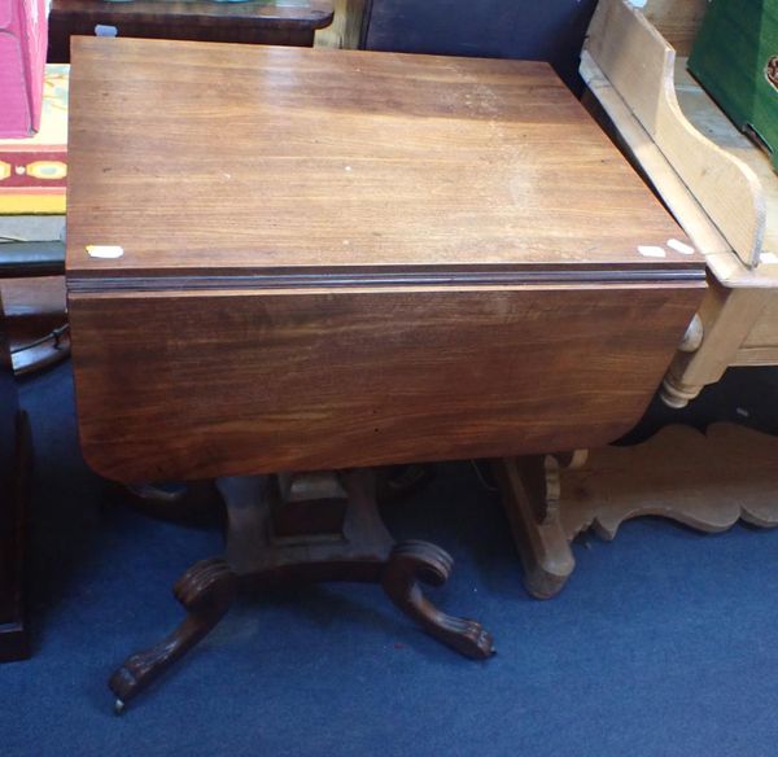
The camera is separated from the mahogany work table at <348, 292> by 1.57 metres.
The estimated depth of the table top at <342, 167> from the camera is 1.71 metres.
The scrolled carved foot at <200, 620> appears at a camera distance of 1.97 metres.
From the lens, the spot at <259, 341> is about 1.59 metres away.
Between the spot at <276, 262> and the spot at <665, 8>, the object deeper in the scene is the spot at <665, 8>.
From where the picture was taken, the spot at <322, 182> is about 1.68 metres away.
